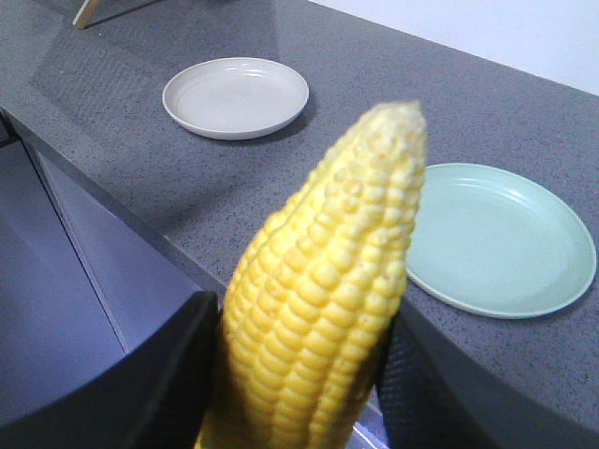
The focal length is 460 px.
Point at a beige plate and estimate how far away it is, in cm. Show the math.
Location: (236, 96)
Endpoints: (161, 99), (308, 99)
Size in the image = 308 - 161 = 147 px
Real size ≈ 20.7 cm
Distance from the camera = focal length · real size / size in the image = 460 · 20.7 / 147 = 64.8 cm
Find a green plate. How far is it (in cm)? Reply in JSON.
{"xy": [501, 238], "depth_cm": 48.4}
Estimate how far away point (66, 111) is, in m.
0.675
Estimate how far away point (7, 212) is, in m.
0.757
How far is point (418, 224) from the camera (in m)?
0.504
